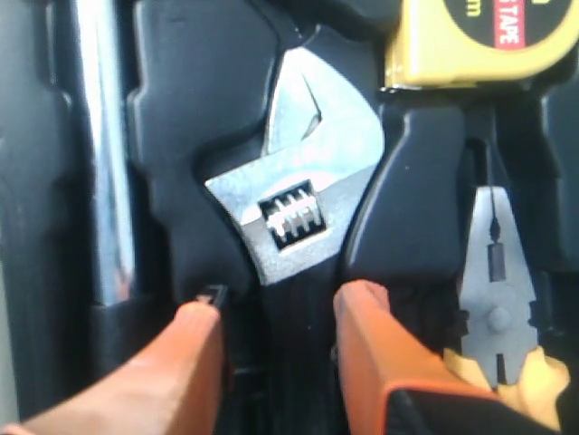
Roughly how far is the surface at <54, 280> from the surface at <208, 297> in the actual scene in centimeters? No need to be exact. Approximately 4 cm.
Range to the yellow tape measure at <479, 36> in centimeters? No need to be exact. Approximately 11 cm.
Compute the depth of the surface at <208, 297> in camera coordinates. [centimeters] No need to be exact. Approximately 10 cm.
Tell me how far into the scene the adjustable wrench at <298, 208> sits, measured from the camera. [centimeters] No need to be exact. Approximately 12 cm.
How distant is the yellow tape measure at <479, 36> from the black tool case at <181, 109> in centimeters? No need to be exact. Approximately 8 cm.
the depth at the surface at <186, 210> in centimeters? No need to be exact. Approximately 11 cm.
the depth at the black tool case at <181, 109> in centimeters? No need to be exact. Approximately 11 cm.
